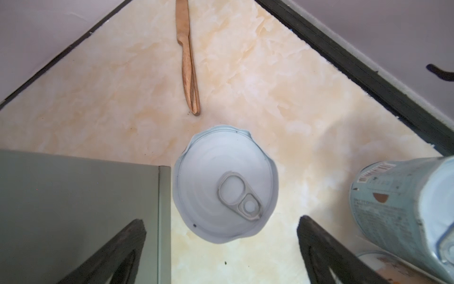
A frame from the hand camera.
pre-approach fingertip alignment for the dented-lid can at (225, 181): Right by 0 centimeters, up by 1 centimeter.
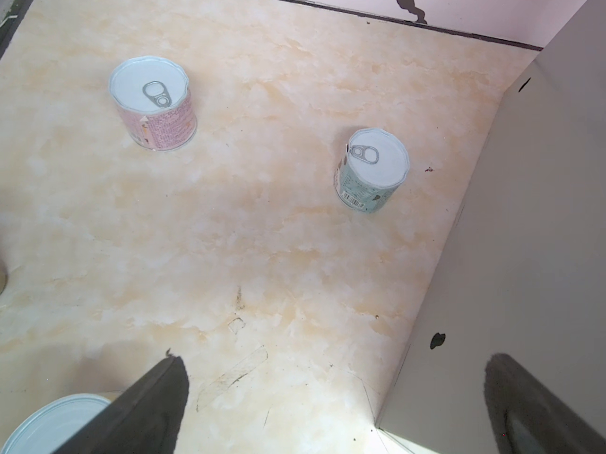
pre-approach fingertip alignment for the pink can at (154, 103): Left by 18 centimeters, up by 2 centimeters.
